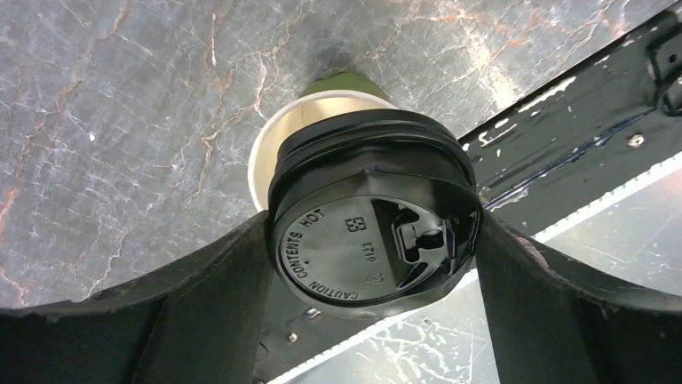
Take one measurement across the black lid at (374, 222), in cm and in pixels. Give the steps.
Real span: about 8.0 cm
Endpoints: (374, 110), (374, 317)
Span in pixels = 317 - 110 = 207 px
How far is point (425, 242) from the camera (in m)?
0.133
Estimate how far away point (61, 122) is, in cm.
27.1
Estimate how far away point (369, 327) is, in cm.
38.0
